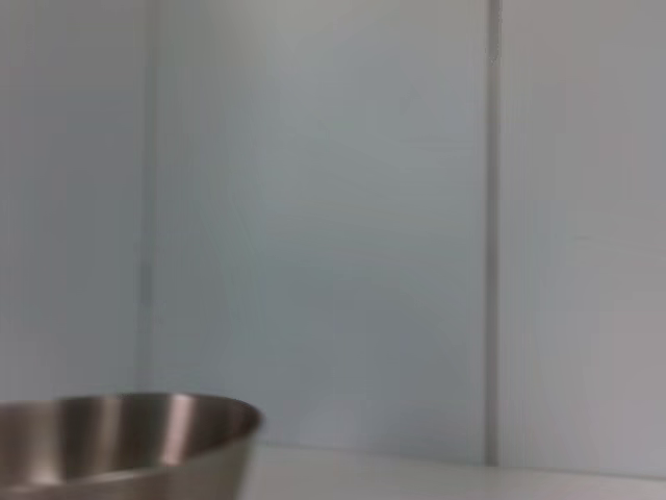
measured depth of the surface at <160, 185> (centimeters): 72.3
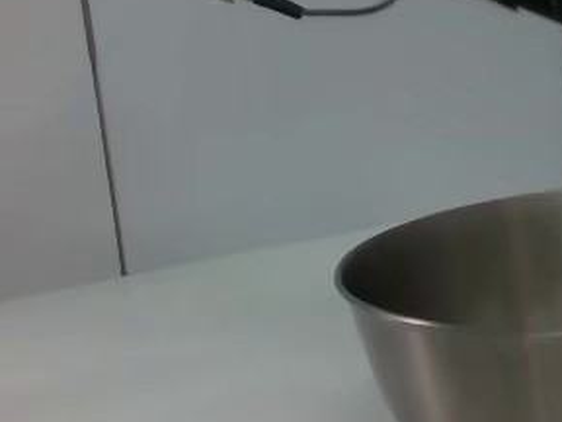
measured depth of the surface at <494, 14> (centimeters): 94.6
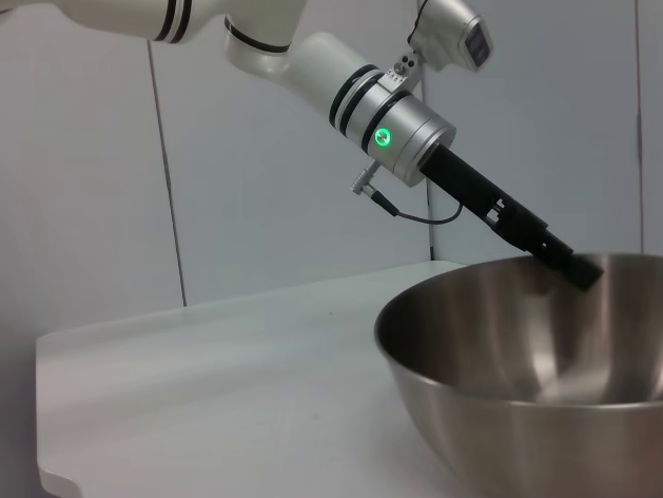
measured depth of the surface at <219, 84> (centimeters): 84.1
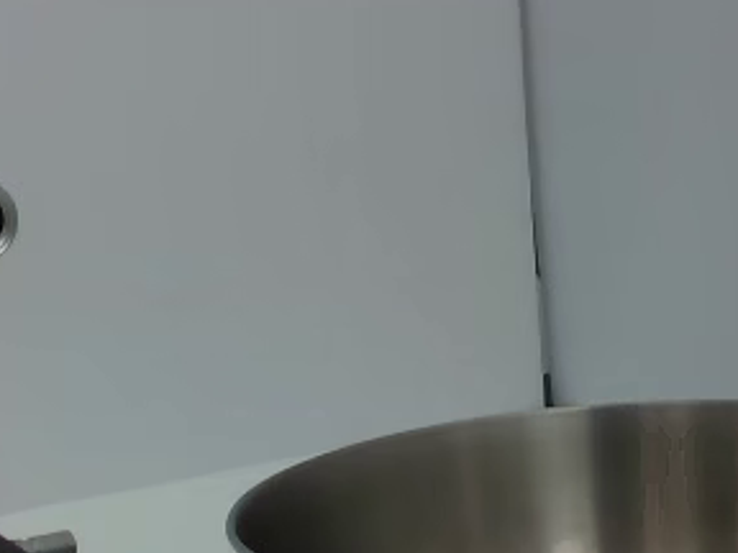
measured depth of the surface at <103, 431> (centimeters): 88.8
